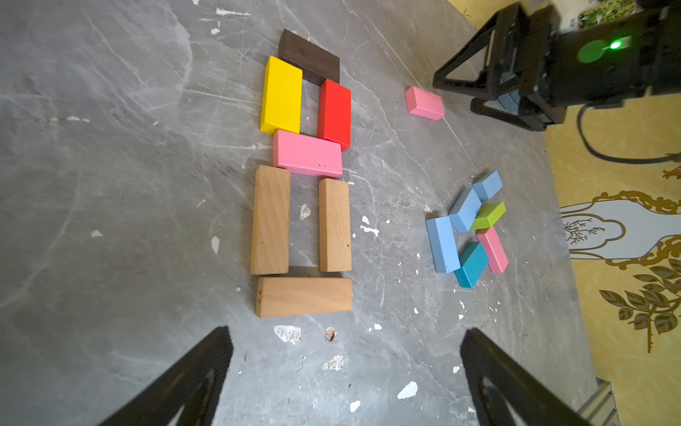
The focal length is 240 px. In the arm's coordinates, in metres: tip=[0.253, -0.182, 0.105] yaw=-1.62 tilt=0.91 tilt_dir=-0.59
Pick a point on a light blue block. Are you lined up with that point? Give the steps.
Light blue block: pixel (441, 234)
Spot straight below the gripper: (274, 313)
Offset right in the image ~ 0.191 m
Offset up in the image ~ 0.066 m
Image right, in the arm's axes = (cos(yaw), sin(yaw)) = (cos(-1.62), sin(-1.62)) = (-0.049, -0.999)
Image up, in the arm's axes = (-sin(yaw), cos(yaw)) = (0.999, -0.049)
Move = offset right * image right + offset up * image up = 0.191 * (-0.049, -0.999) + 0.066 * (0.999, -0.049) = (0.057, -0.194) m
New position = tip + move = (0.253, -0.182) + (0.057, -0.194) = (0.310, -0.376) m
Length of the move = sqrt(0.057**2 + (-0.194)**2) = 0.202 m
Lined up (within 0.02 m)? 0.202 >= 0.02, so no
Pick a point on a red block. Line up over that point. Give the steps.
Red block: pixel (334, 95)
Spot straight below the gripper: (274, 313)
Offset right in the image ~ 0.044 m
Offset up in the image ~ 0.180 m
Image right, in the arm's axes = (cos(yaw), sin(yaw)) = (cos(-1.62), sin(-1.62)) = (-0.049, -0.999)
Image up, in the arm's axes = (-sin(yaw), cos(yaw)) = (0.999, -0.049)
Move = offset right * image right + offset up * image up = 0.044 * (-0.049, -0.999) + 0.180 * (0.999, -0.049) = (0.178, -0.053) m
New position = tip + move = (0.253, -0.182) + (0.178, -0.053) = (0.431, -0.235) m
Length of the move = sqrt(0.178**2 + (-0.053)**2) = 0.186 m
Lined up before moving (within 0.02 m)? 0.186 >= 0.02, so no
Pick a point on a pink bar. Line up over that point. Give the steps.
Pink bar: pixel (303, 154)
Spot straight below the gripper: (274, 313)
Offset right in the image ~ 0.015 m
Offset up in the image ~ 0.115 m
Image right, in the arm's axes = (cos(yaw), sin(yaw)) = (cos(-1.62), sin(-1.62)) = (-0.049, -0.999)
Image up, in the arm's axes = (-sin(yaw), cos(yaw)) = (0.999, -0.049)
Move = offset right * image right + offset up * image up = 0.015 * (-0.049, -0.999) + 0.115 * (0.999, -0.049) = (0.114, -0.021) m
New position = tip + move = (0.253, -0.182) + (0.114, -0.021) = (0.367, -0.203) m
Length of the move = sqrt(0.114**2 + (-0.021)**2) = 0.116 m
Lined up before moving (within 0.02 m)? 0.116 >= 0.02, so no
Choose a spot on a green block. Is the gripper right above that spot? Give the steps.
Green block: pixel (493, 210)
Spot straight below the gripper: (274, 313)
Offset right in the image ~ 0.289 m
Offset up in the image ~ 0.103 m
Image right, in the arm's axes = (cos(yaw), sin(yaw)) = (cos(-1.62), sin(-1.62)) = (-0.049, -0.999)
Image up, in the arm's axes = (-sin(yaw), cos(yaw)) = (0.999, -0.049)
Move = offset right * image right + offset up * image up = 0.289 * (-0.049, -0.999) + 0.103 * (0.999, -0.049) = (0.089, -0.294) m
New position = tip + move = (0.253, -0.182) + (0.089, -0.294) = (0.342, -0.476) m
Length of the move = sqrt(0.089**2 + (-0.294)**2) = 0.307 m
Lined up (within 0.02 m)? 0.307 >= 0.02, so no
